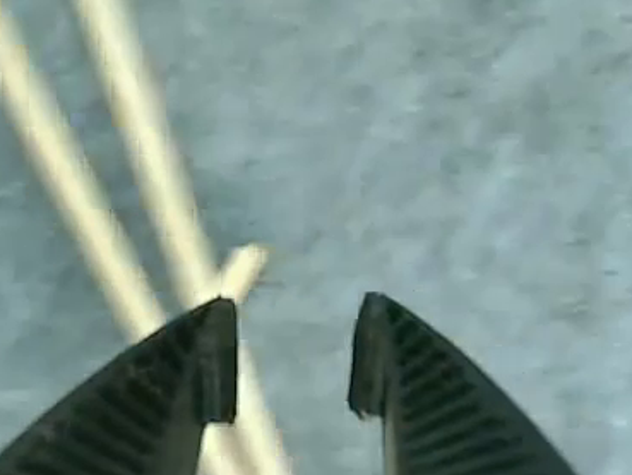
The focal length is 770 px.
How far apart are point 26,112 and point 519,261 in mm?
102

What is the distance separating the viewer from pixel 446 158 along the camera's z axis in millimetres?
153

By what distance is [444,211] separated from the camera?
154 millimetres

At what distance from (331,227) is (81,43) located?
0.202 feet

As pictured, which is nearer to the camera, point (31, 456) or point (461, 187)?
point (31, 456)

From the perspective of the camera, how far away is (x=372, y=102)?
0.495 ft

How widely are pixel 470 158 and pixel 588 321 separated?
40 millimetres

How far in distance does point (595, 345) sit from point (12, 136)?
12.4cm

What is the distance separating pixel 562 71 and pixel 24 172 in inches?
4.26

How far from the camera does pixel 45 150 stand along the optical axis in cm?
15.0

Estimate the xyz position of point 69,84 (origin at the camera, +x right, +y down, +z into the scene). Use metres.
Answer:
(-0.049, -0.030, 0.151)

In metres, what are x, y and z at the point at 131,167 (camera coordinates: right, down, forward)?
(-0.037, -0.014, 0.153)

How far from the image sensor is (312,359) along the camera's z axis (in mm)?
159

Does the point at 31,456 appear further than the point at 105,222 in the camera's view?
No

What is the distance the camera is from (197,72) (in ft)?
0.492

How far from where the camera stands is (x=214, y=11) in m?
0.148

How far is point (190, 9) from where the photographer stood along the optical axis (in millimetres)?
148

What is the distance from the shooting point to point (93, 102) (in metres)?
0.151

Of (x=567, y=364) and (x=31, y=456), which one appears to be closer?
(x=31, y=456)

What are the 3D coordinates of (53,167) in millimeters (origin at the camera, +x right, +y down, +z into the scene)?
(-52, -14, 150)

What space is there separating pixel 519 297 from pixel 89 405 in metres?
0.090
